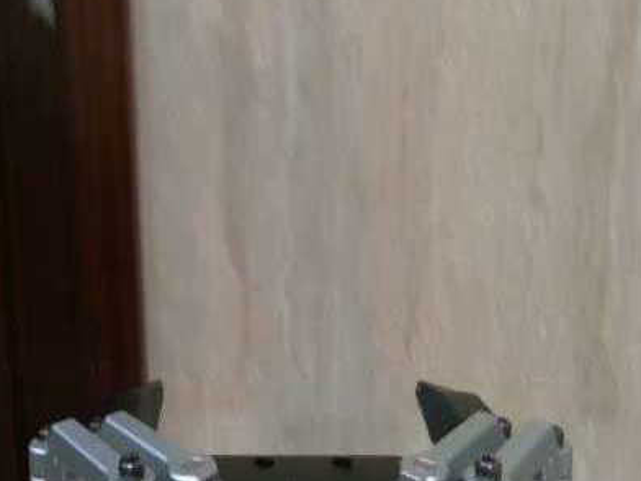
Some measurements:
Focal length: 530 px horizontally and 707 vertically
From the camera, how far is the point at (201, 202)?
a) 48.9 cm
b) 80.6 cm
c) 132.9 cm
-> a)
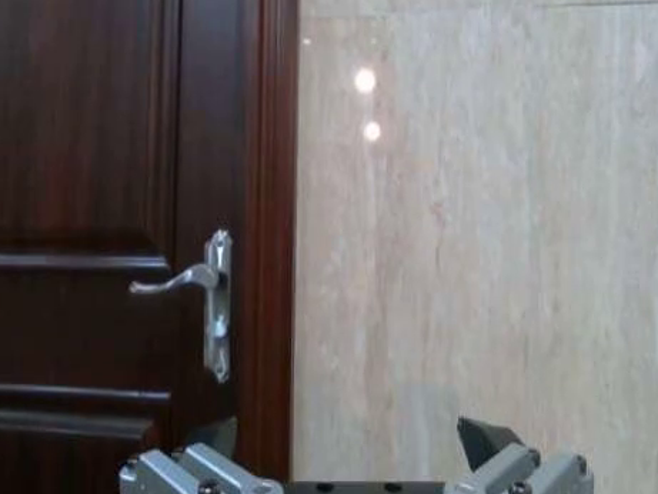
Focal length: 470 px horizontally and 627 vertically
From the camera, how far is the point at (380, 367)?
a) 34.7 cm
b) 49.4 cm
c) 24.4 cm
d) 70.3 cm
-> b)
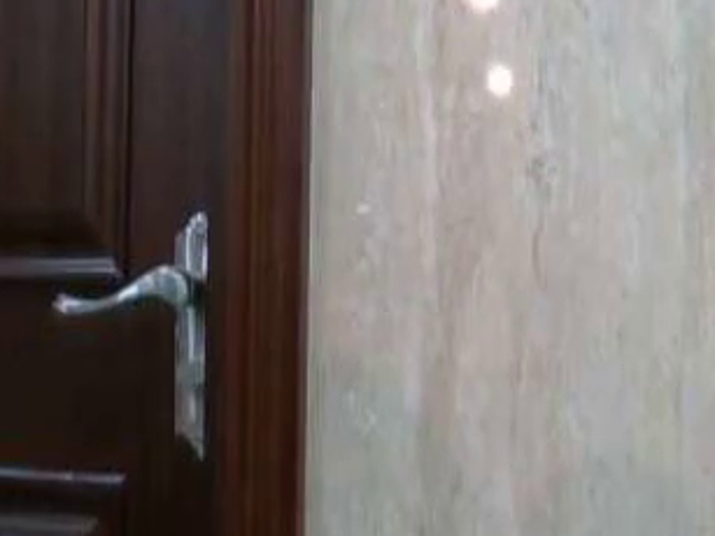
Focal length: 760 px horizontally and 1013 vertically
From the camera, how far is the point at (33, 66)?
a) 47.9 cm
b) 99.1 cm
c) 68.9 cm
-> c)
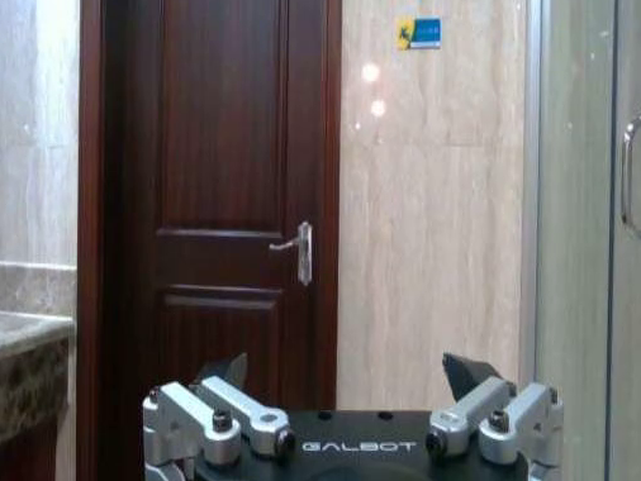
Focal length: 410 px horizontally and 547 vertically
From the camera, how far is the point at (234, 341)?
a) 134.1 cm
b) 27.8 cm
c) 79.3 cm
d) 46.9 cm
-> a)
